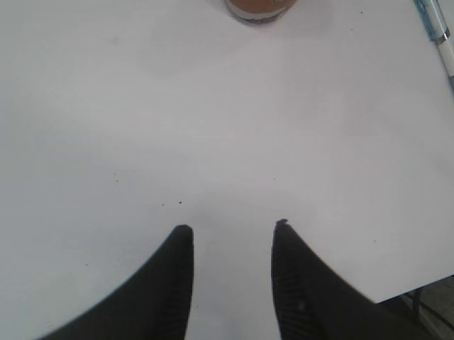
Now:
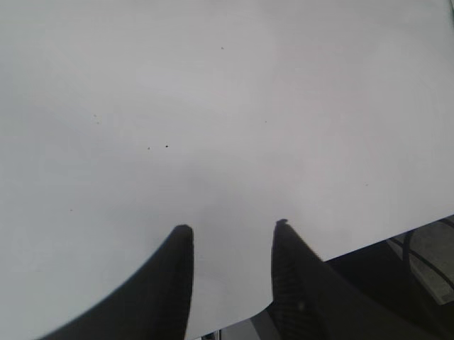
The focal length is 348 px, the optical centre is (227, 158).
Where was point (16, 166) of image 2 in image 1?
[37, 222]
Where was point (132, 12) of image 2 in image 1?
[152, 81]
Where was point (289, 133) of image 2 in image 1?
[297, 190]
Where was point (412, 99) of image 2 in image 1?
[414, 158]
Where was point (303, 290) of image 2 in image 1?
on the gripper
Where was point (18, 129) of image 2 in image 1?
[41, 187]
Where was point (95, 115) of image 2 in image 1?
[114, 174]
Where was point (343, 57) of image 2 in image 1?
[346, 118]
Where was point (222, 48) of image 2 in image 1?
[233, 111]
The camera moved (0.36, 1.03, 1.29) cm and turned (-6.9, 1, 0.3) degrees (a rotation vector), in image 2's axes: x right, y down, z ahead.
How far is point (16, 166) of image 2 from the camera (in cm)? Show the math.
In image 1: (37, 222)
Lens distortion: small
Without the rotation = (37, 222) rotated by (6.9, -1, -0.3) degrees = (32, 181)
Parallax in x = 32 - 16 = 16 px
Pixels from centre = 32 - 227 = -195 px
Depth = (focal length · move right - pixels from centre · move ahead) / parallax = (348 · 0.36 - (-195) · 1.29) / 16 = (125.28 - (-251.55)) / 16 = 376.83 / 16 = 23.6 cm
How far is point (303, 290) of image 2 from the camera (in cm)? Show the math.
In image 1: it moves with the camera, so can't triangulate
Depth ≈ 8.0 cm
